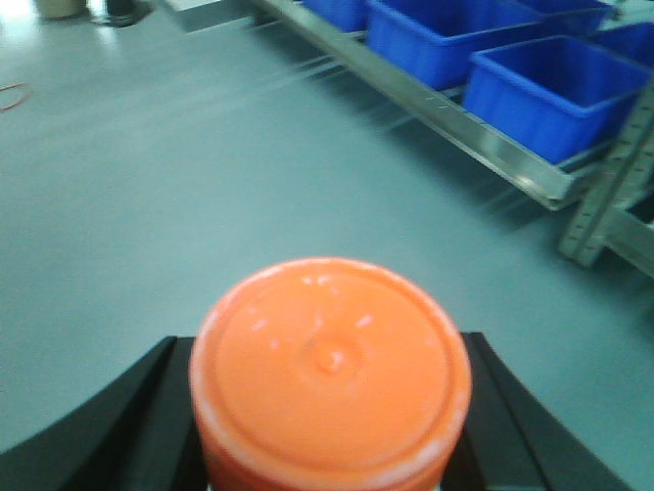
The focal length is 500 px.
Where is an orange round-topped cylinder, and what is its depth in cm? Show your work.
Location: (329, 358)
Edges: (189, 374), (471, 374)
Size in the image = 471 - 189 = 282 px
Real size ≈ 4.8 cm
Distance = focal length × real size / size in the image = 500 × 4.8 / 282 = 8.5 cm
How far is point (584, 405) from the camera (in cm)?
119.5
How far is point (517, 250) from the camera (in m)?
1.56
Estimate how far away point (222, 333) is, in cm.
9.2
